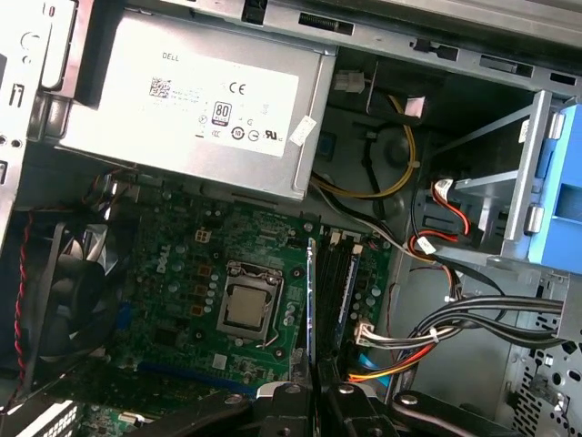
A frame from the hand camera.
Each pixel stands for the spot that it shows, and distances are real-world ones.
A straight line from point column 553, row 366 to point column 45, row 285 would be 37.8 cm long.
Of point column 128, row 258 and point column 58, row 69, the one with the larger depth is point column 128, row 258.
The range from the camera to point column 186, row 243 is 32.4 cm.
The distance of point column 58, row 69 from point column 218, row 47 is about 7.8 cm.
